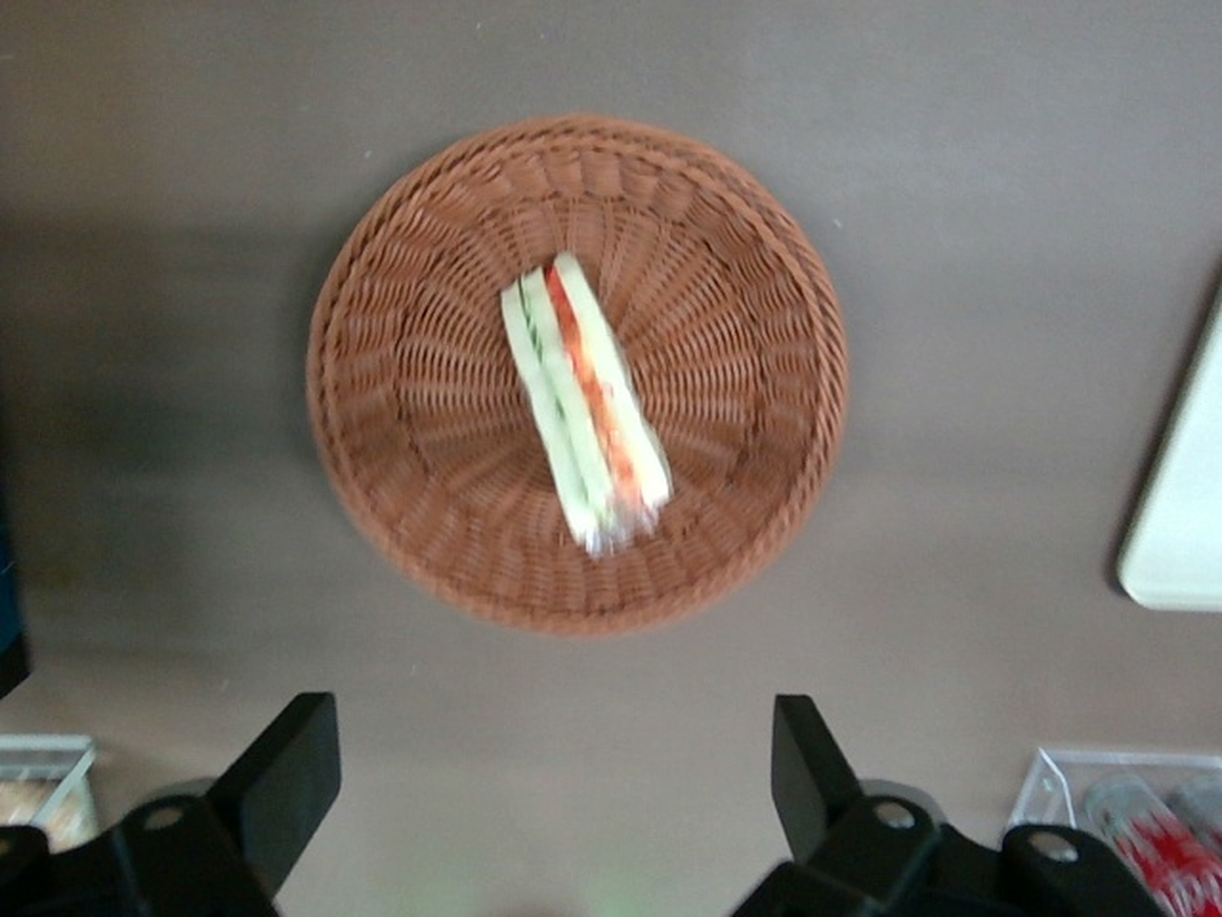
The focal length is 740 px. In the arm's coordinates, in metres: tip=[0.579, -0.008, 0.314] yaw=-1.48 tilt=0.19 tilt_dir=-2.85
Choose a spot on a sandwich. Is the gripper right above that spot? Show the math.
Sandwich: pixel (581, 404)
Spot straight below the gripper: (570, 425)
Error right in the image ≈ 0.005 m
Error up in the image ≈ 0.009 m
Image right, in the arm's axes = (cos(yaw), sin(yaw)) = (cos(-1.48), sin(-1.48)) = (0.091, -0.996)
Image up, in the arm's axes = (-sin(yaw), cos(yaw)) = (0.996, 0.091)
Move = error right × image right + error up × image up = 0.005 × (0.091, -0.996) + 0.009 × (0.996, 0.091) = (0.009, -0.004) m
Target = tip + move = (0.579, -0.008) + (0.009, -0.004) = (0.588, -0.012) m
Length of the move = √(0.009² + (-0.004)²) = 0.010 m
Lined up (within 0.02 m)? 0.010 < 0.02, so yes
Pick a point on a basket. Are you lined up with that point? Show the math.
Basket: pixel (413, 249)
Spot straight below the gripper: (570, 425)
Error right in the image ≈ -0.082 m
Error up in the image ≈ 0.079 m
Image right, in the arm's axes = (cos(yaw), sin(yaw)) = (cos(-1.48), sin(-1.48)) = (0.091, -0.996)
Image up, in the arm's axes = (-sin(yaw), cos(yaw)) = (0.996, 0.091)
Move = error right × image right + error up × image up = -0.082 × (0.091, -0.996) + 0.079 × (0.996, 0.091) = (0.071, 0.089) m
Target = tip + move = (0.579, -0.008) + (0.071, 0.089) = (0.650, 0.081) m
Length of the move = √(0.071² + 0.089²) = 0.114 m
Lined up (within 0.02 m)? 0.114 ≥ 0.02, so no
